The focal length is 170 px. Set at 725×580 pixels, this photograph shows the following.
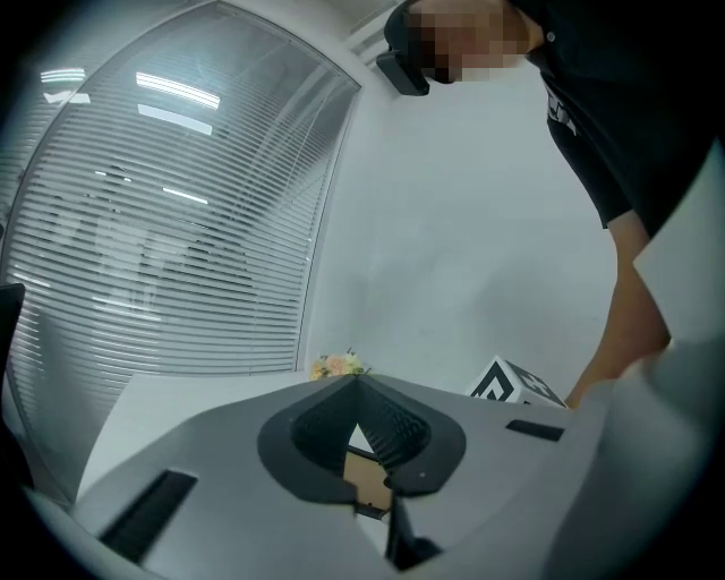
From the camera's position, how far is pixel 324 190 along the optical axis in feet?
2.04

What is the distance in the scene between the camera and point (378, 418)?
0.08 m

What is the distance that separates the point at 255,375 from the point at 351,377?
51.2cm

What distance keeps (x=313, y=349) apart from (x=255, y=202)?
1.769 feet

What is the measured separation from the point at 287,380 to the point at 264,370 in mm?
88

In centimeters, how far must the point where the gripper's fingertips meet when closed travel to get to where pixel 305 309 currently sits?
52.6

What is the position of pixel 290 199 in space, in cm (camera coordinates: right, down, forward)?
(-25.1, -32.0, 53.3)

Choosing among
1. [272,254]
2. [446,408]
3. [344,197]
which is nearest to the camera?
[446,408]

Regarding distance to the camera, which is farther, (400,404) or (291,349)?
(291,349)

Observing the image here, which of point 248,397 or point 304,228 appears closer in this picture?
point 248,397

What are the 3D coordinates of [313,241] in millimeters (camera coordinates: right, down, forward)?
(-182, -182, 607)

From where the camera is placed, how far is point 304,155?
0.55 meters

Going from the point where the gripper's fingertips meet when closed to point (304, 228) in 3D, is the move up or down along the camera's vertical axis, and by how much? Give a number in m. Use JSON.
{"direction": "up", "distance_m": 0.280}

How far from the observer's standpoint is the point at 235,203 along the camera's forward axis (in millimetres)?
406

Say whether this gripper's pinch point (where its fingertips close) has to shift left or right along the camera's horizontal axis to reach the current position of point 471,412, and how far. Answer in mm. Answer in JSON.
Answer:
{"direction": "right", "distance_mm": 36}

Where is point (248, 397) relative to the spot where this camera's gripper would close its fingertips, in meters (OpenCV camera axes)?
(-0.285, 0.206, 0.222)

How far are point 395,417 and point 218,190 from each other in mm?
632

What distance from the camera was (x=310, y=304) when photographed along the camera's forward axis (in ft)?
1.99

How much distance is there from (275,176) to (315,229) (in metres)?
0.24

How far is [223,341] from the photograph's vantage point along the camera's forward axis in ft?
1.31

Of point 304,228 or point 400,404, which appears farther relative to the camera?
point 304,228

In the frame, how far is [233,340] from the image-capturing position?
16.59 inches

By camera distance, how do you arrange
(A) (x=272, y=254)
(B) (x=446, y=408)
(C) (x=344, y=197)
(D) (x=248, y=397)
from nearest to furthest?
1. (B) (x=446, y=408)
2. (D) (x=248, y=397)
3. (A) (x=272, y=254)
4. (C) (x=344, y=197)

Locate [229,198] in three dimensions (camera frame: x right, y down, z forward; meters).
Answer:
(-0.391, -0.272, 0.392)

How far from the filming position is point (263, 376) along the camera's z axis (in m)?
0.45

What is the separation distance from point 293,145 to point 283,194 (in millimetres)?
220

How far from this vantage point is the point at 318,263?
626mm
